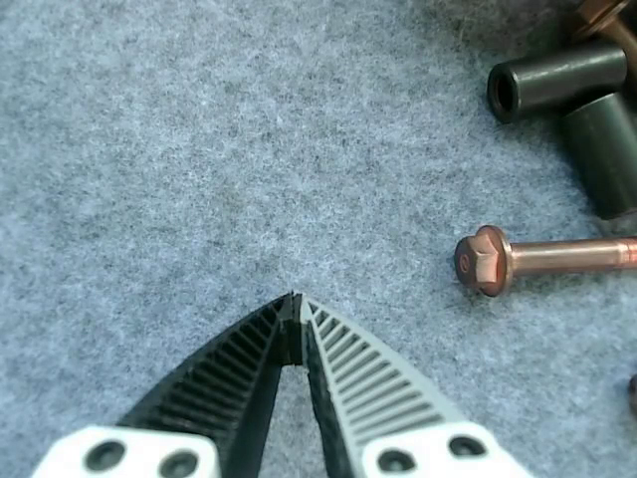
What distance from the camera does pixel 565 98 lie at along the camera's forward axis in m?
0.128

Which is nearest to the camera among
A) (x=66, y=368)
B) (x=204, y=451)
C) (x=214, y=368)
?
(x=204, y=451)

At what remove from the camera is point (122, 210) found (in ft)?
0.439

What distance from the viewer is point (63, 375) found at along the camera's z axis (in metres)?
0.129

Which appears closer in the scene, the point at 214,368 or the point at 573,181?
the point at 214,368

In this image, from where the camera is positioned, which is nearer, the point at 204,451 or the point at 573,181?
the point at 204,451

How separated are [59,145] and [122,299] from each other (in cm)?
5.0

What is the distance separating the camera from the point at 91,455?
0.070 m

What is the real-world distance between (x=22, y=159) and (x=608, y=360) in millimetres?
185

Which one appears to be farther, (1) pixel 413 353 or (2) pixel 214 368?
(1) pixel 413 353

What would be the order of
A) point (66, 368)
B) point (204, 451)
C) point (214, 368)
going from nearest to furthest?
point (204, 451) → point (214, 368) → point (66, 368)

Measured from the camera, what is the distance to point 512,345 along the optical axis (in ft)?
0.441

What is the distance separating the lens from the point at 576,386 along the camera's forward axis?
5.28 inches

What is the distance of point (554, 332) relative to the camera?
13.5 cm

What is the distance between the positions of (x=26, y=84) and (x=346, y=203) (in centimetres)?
10.3

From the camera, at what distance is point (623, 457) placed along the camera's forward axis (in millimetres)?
132

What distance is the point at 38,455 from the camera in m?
0.126

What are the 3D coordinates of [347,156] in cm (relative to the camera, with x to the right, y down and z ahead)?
(0.9, -2.5, 13.7)

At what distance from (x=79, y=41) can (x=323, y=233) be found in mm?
95

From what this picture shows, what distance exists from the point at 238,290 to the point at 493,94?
9.7cm

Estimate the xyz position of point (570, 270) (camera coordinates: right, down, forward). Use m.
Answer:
(0.070, 0.009, 0.125)

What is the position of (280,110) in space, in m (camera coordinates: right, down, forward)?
(-0.012, -0.039, 0.138)

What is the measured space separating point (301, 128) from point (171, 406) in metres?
0.087
